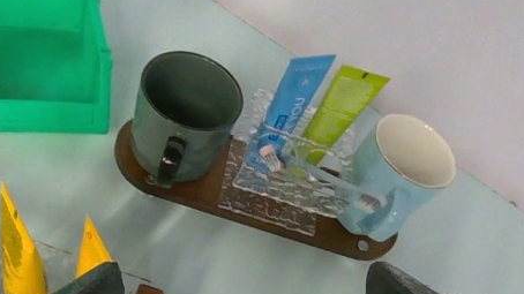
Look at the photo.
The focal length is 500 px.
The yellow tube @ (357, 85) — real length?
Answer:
8.1 cm
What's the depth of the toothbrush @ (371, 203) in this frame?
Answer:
43.5 cm
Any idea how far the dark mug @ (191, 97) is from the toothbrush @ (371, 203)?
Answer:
19.5 cm
